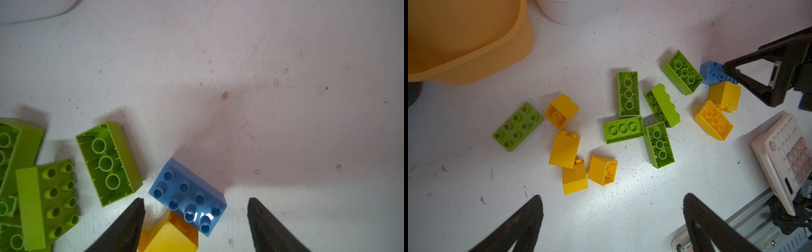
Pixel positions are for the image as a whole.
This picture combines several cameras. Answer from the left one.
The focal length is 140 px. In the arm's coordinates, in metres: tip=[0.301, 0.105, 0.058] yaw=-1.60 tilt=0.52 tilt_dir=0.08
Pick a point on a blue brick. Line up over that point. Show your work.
Blue brick: at (189, 197)
Where the gripper would land: (194, 188)
Gap right in the picture ≈ -0.006 m
Gap up in the picture ≈ -0.008 m
Picture right, in the arm's axes = (cos(yaw), sin(yaw)) = (cos(-1.60), sin(-1.60)) = (-0.029, -1.000)
Picture up, in the arm's axes = (-sin(yaw), cos(yaw)) = (1.000, -0.029)
Move = gap right × picture right + gap up × picture up = -0.006 × (-0.029, -1.000) + (-0.008) × (1.000, -0.029) = (-0.008, 0.006) m
New position = tip + move = (0.301, 0.105) + (-0.008, 0.006) = (0.293, 0.111) m
Length of the move = √((-0.008)² + 0.006²) = 0.010 m
Lined up before the move (within 0.02 m)? 0.010 < 0.02, so yes
